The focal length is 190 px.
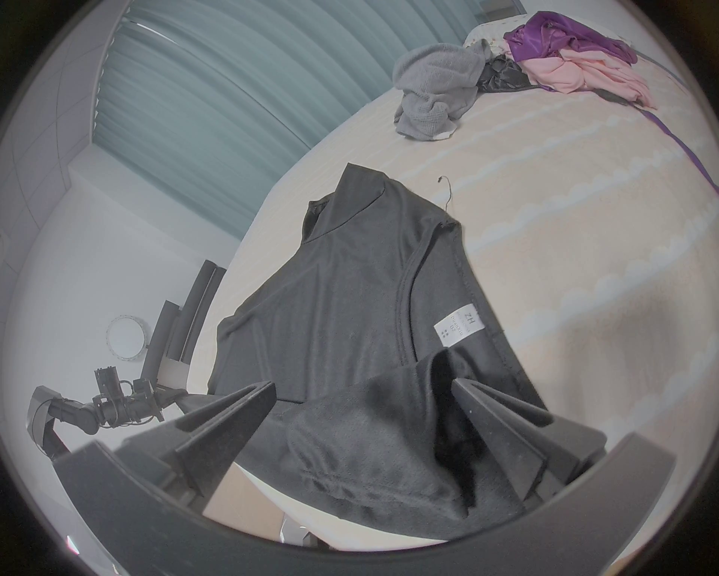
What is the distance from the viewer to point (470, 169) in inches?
6.93

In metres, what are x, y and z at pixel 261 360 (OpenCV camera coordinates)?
(-0.148, 0.109, 0.266)

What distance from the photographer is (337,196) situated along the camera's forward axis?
0.953ft

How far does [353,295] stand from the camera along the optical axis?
20.1cm

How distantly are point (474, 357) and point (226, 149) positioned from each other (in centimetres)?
214.4

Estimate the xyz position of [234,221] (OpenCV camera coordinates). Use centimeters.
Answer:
(-153.8, -82.6, 207.4)

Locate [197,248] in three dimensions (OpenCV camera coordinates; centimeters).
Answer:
(-198.3, -49.1, 193.0)

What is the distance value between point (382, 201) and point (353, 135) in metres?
0.516

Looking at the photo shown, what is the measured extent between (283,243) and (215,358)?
370mm

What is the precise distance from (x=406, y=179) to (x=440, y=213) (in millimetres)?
106

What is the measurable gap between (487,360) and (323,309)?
0.559 ft

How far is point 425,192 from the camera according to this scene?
0.672 ft

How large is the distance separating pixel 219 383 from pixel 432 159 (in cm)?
57.5

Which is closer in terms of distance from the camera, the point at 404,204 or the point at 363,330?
the point at 363,330

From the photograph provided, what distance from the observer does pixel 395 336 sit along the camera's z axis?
15.0 cm

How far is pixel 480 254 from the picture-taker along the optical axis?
5.37 inches

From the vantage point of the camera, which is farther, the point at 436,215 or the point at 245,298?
the point at 245,298

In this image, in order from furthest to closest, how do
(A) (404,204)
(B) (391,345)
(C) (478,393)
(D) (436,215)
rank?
(A) (404,204), (D) (436,215), (B) (391,345), (C) (478,393)

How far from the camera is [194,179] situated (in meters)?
1.528

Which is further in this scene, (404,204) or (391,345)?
(404,204)

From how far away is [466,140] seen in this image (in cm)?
19.9

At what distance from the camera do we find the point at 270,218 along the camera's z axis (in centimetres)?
69.2

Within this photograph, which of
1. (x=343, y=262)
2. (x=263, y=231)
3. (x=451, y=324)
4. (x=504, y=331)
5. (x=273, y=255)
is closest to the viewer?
(x=504, y=331)
